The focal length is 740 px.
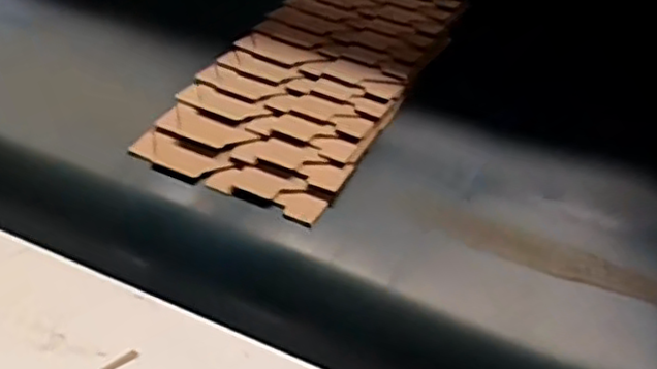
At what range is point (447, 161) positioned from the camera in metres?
0.761

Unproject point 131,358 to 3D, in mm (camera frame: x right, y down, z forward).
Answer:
(-151, 133, 552)

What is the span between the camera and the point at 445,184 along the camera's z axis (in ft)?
2.400

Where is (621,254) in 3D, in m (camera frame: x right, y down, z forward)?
(0.265, 0.065, 0.698)

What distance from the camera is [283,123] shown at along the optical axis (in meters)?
0.773

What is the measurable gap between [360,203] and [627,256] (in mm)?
246

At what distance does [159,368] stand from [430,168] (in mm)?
342

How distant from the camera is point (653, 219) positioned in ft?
2.438

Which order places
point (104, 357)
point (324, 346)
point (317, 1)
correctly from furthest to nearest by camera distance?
1. point (317, 1)
2. point (324, 346)
3. point (104, 357)

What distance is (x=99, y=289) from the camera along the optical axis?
0.596 m

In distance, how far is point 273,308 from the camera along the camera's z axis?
650 mm

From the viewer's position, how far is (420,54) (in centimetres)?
93.7

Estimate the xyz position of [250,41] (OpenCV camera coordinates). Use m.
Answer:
(-0.095, -0.172, 0.900)

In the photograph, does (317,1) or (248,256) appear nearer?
(248,256)

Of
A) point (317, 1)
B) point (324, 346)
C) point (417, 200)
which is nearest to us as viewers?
point (324, 346)

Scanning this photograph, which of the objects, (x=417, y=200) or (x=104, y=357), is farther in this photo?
(x=417, y=200)

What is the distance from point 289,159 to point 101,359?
0.915 ft

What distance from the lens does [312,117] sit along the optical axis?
78.6cm

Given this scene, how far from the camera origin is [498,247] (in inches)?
27.05

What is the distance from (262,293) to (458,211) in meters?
0.200

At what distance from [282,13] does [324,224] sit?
15.37 inches

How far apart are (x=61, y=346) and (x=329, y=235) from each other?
25.6 cm
